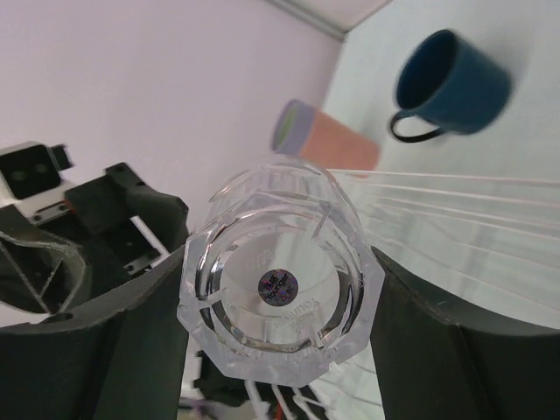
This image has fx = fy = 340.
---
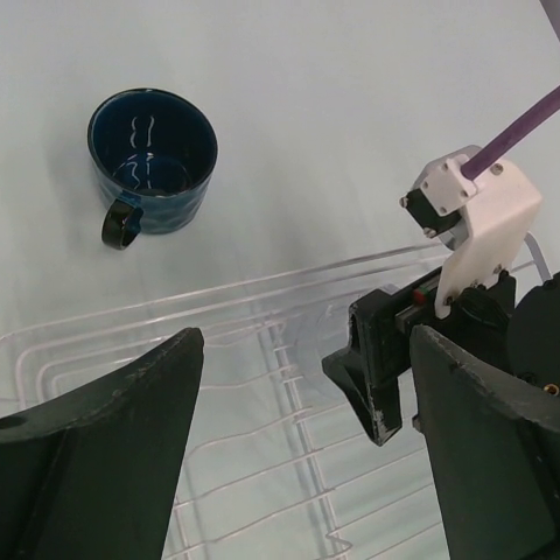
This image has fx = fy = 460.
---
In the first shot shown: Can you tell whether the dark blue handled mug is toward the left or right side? right
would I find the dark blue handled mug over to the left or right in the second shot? left
